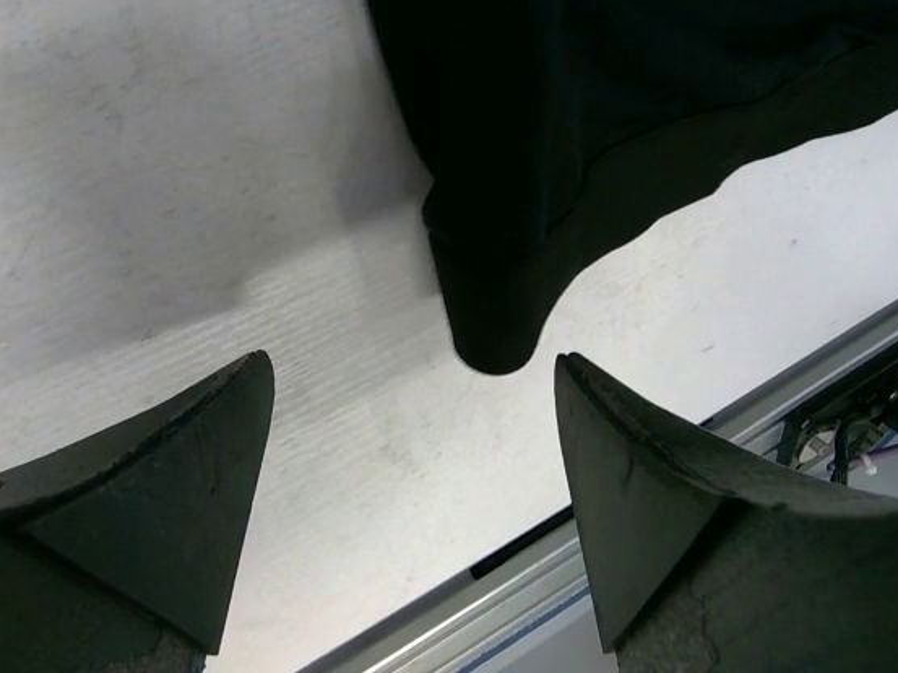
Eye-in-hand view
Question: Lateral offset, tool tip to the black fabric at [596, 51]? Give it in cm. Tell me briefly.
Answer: For the black fabric: 4.7 centimetres right.

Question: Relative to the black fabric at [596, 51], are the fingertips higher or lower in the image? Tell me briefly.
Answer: The fingertips are lower in the image.

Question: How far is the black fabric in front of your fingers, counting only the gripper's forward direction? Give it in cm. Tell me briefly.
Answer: About 7.6 centimetres.

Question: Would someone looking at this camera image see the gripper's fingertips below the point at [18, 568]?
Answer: No.

